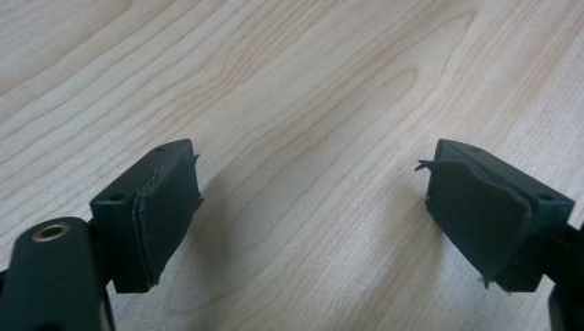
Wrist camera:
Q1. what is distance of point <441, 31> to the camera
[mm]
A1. Close to 136 millimetres.

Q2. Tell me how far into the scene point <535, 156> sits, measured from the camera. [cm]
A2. It's about 11.2 centimetres away.

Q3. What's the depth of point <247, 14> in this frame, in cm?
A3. I'd say 13.8 centimetres.

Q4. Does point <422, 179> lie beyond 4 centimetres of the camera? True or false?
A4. True.

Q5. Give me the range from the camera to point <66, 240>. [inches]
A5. Its depth is about 2.3 inches.

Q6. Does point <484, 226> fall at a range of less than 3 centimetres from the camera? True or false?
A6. False.

